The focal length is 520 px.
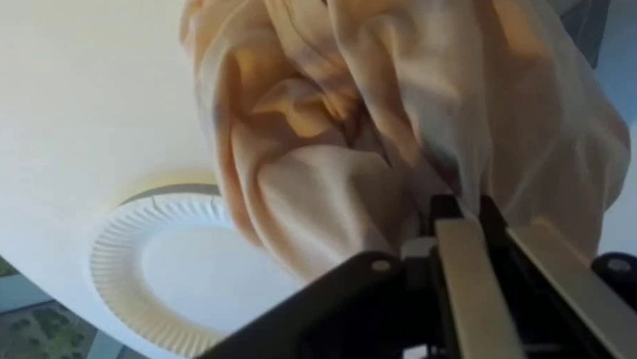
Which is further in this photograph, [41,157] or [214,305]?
[214,305]

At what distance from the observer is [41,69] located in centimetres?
36.8

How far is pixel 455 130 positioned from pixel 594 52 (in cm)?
18.3

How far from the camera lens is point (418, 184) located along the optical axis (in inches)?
6.42

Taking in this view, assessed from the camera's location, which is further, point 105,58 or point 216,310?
point 216,310

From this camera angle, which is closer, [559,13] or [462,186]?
[462,186]

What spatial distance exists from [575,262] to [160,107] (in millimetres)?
315

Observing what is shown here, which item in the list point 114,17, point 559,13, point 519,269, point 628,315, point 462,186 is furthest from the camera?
point 114,17

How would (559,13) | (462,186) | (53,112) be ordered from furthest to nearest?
1. (53,112)
2. (559,13)
3. (462,186)

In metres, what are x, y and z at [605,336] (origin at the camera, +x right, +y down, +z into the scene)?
(0.049, 0.027, 0.085)

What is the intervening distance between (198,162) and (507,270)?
11.90 inches

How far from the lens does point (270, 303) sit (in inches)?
18.91

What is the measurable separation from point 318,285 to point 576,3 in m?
0.243

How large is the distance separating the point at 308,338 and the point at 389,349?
0.110 ft

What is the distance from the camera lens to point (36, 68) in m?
0.369

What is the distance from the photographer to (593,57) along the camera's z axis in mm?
284

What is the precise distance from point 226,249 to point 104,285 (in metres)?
0.129

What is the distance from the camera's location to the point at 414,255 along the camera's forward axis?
0.129m

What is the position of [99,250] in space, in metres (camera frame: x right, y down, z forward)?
(-0.185, 0.060, 0.465)

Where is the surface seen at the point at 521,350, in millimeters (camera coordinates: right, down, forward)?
(33, 28, 82)

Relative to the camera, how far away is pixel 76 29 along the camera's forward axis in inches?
13.49

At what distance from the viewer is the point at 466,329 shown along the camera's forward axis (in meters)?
0.089

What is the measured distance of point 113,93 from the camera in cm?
37.1
